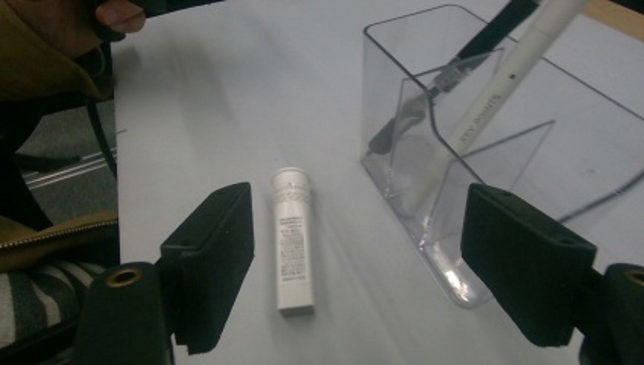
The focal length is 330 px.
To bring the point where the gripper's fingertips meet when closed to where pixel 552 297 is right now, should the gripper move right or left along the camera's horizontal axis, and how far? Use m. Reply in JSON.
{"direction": "right", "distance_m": 0.040}

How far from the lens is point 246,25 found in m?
0.39

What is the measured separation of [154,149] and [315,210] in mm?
145

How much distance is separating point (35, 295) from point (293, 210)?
186 mm

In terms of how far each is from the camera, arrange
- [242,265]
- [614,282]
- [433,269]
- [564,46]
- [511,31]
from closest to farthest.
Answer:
[614,282] → [242,265] → [511,31] → [433,269] → [564,46]

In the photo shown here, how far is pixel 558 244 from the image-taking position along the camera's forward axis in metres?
0.07

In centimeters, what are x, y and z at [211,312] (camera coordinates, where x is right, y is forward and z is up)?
(-2.3, 6.9, -2.7)

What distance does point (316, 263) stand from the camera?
20.0 cm

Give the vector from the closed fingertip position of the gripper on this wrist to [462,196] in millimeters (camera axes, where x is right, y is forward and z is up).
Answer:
(51, 27, 3)

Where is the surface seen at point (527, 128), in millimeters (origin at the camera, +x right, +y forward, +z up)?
(105, 166, 28)

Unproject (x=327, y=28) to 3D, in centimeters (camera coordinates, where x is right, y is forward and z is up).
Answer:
(0.7, 37.8, 17.9)

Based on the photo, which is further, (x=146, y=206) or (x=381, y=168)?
(x=146, y=206)

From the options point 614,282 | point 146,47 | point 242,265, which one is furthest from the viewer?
point 146,47

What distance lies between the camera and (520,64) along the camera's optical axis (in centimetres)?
14.7

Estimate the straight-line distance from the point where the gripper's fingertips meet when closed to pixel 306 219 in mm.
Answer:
86

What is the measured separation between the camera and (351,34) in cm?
36.7

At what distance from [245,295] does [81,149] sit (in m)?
1.24

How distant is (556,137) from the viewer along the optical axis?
0.15m

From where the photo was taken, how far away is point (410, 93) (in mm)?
147

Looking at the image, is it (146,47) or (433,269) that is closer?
(433,269)

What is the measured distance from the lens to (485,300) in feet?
0.59

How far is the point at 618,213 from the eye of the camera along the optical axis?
0.21 metres

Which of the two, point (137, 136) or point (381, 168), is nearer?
point (381, 168)

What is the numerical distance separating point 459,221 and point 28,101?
36.1 cm

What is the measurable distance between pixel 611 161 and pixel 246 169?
21.0cm

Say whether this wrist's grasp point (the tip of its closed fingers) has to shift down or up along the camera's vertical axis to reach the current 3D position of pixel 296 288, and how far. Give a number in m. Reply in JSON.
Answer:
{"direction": "down", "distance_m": 0.046}

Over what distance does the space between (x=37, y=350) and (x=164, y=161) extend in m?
0.14
